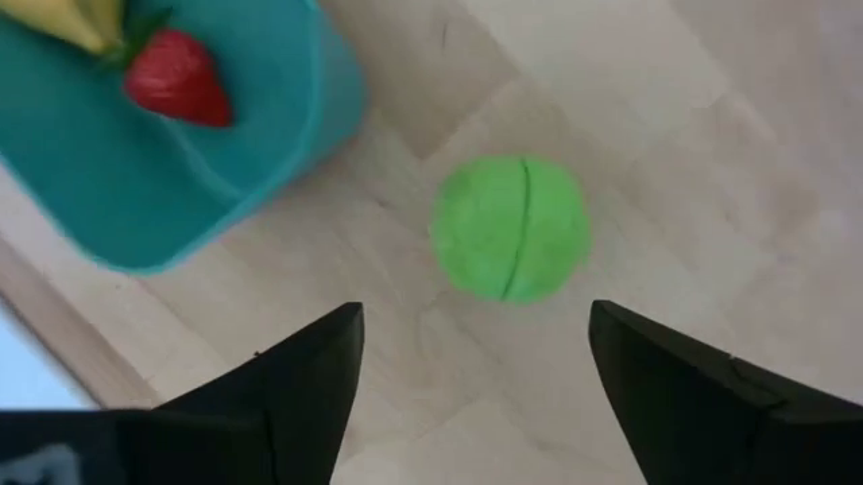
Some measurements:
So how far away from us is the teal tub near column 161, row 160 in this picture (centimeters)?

17.2 centimetres

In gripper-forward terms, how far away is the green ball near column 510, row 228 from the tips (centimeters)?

2.2 centimetres

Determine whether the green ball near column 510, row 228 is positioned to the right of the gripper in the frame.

yes

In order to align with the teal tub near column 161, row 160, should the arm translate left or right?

left

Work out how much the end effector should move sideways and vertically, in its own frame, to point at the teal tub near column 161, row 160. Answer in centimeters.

11.8 centimetres left / 2.6 centimetres up

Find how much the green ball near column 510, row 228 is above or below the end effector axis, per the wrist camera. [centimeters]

1.6 centimetres up

